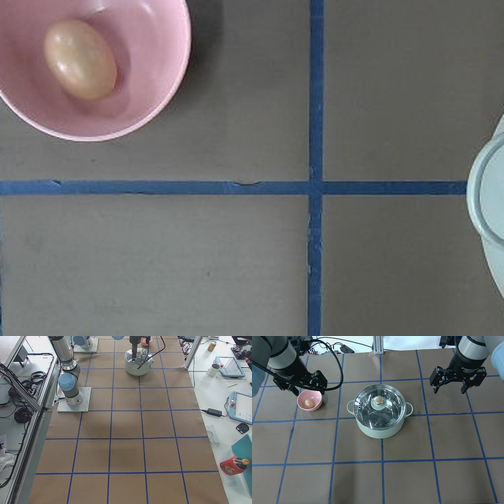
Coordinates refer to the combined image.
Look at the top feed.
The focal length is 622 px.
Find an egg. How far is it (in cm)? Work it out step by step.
Position in the image: (79, 59)
Opposite edges: (52, 25), (108, 94)
Size in pixels = √((108 - 52)² + (94 - 25)²) = 89 px
Physical size ≈ 5.8 cm
Distance from the camera = focal length × physical size / size in pixels = 622 × 5.8 / 89 = 40.5 cm
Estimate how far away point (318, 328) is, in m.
0.463
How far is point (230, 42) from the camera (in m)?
0.444
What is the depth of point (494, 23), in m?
0.439
